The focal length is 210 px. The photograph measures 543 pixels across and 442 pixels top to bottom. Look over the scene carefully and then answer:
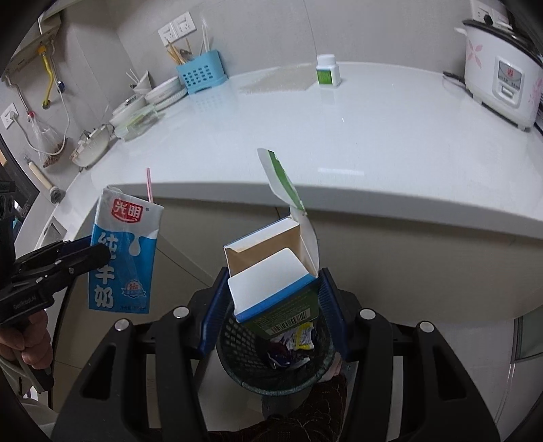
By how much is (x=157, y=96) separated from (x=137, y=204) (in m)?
0.669

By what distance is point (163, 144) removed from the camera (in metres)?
0.387

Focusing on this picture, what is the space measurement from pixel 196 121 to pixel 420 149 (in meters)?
0.437

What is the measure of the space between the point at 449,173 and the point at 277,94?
0.360 m

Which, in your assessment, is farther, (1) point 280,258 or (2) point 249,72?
(2) point 249,72

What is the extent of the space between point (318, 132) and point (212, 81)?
558 millimetres

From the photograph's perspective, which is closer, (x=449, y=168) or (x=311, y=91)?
(x=449, y=168)

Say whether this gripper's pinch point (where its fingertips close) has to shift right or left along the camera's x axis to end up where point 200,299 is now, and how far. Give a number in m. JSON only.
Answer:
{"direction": "left", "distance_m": 0.036}

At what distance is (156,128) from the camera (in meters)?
0.497

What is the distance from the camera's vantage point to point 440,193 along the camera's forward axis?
0.160 metres

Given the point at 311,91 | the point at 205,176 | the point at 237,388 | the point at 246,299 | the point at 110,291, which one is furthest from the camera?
the point at 237,388

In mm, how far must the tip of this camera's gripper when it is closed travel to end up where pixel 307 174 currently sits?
125

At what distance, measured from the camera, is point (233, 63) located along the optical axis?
0.575 m

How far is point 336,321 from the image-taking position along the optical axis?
0.262 ft

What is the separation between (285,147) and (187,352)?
244 mm

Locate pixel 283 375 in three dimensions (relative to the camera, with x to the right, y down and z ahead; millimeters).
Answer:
(17, 414, 451)

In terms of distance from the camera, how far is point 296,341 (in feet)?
1.940

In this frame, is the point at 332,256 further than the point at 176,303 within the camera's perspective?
No

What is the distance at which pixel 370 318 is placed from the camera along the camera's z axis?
7.3 cm

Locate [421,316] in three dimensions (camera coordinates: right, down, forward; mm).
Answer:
(516, 336, 559)

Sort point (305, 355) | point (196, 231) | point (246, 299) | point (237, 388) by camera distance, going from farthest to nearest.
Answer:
point (237, 388), point (305, 355), point (196, 231), point (246, 299)

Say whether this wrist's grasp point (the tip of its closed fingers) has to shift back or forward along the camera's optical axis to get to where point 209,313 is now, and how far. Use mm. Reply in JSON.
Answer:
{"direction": "back", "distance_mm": 50}

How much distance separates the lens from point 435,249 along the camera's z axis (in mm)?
244

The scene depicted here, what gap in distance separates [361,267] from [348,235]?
108mm

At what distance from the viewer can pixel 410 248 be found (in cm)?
26.4

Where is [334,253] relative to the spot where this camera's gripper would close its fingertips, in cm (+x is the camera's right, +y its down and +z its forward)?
(9.8, 1.9, 21.8)

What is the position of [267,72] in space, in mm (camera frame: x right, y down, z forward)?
(-28, -462, 532)
